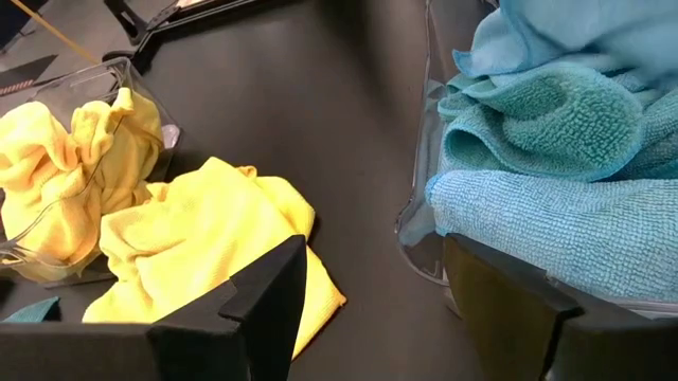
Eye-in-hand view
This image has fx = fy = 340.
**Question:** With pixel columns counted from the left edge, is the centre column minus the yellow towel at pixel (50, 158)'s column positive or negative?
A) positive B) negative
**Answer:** A

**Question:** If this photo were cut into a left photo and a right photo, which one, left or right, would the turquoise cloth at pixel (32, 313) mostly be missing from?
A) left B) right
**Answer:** B

